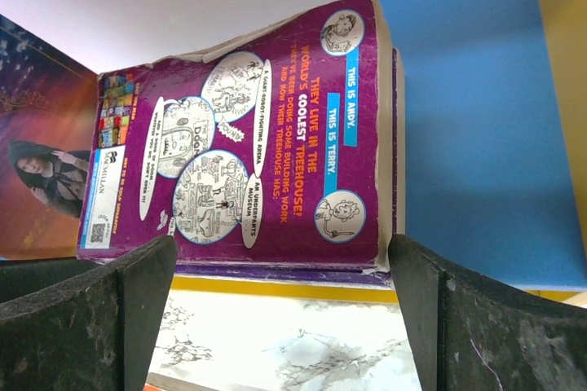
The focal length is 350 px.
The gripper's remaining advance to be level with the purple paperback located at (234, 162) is 5 centimetres.
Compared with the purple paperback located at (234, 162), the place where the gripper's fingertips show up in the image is lower.
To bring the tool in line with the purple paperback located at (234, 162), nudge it left.
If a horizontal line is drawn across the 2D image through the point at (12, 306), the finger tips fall above it.
